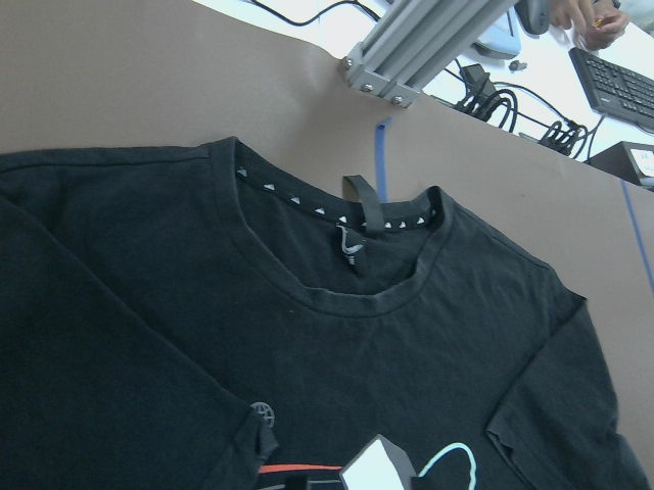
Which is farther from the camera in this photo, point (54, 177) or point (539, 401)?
point (539, 401)

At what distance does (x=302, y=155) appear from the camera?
0.36 m

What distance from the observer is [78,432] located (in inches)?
8.75

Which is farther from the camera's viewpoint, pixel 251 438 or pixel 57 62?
pixel 57 62

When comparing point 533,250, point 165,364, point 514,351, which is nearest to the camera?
point 165,364

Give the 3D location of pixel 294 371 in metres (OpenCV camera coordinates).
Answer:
(-0.020, 0.075, 0.290)

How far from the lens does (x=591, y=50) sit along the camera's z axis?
1015 millimetres

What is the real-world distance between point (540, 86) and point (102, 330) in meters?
0.83

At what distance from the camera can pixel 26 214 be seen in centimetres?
24.0

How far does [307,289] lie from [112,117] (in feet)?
0.53

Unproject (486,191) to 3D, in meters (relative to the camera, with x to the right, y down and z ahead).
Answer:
(0.155, -0.055, 0.461)

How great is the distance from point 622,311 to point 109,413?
1.670ft

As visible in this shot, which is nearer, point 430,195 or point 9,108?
point 9,108

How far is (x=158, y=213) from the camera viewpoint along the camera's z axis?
0.921ft

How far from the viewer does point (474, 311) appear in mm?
388

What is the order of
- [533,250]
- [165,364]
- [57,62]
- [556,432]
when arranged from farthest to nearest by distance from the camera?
1. [533,250]
2. [556,432]
3. [57,62]
4. [165,364]

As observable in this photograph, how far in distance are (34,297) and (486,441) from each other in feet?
1.01

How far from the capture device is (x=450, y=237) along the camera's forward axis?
1.301ft

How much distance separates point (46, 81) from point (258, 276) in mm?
168

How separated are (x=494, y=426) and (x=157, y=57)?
1.160ft

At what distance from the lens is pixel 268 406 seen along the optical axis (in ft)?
0.90

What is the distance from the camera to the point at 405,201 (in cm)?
39.0

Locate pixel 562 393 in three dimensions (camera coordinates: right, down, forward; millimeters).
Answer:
(189, 118, 382)
